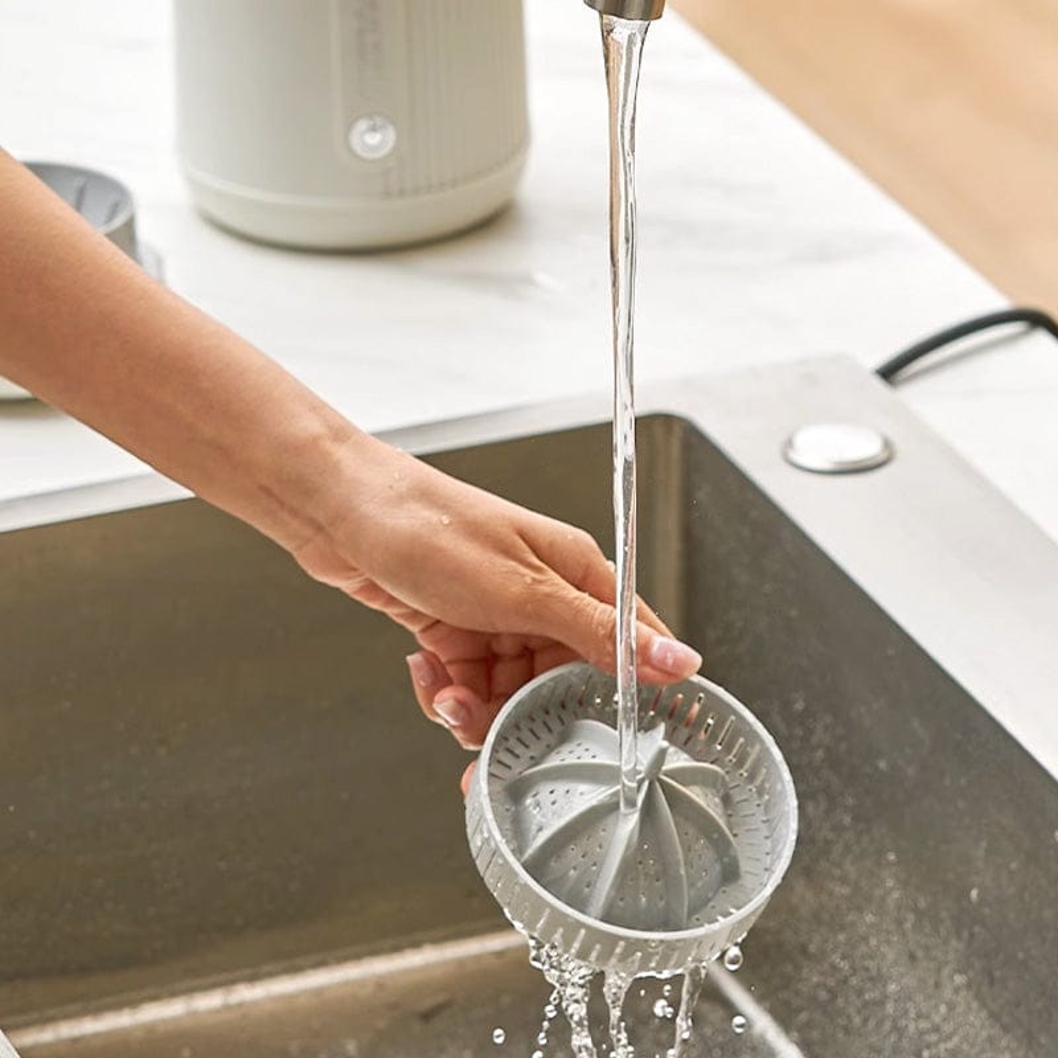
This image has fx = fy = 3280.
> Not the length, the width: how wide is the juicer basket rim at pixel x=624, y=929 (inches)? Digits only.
4.3
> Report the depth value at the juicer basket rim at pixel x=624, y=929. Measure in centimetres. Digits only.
108.8
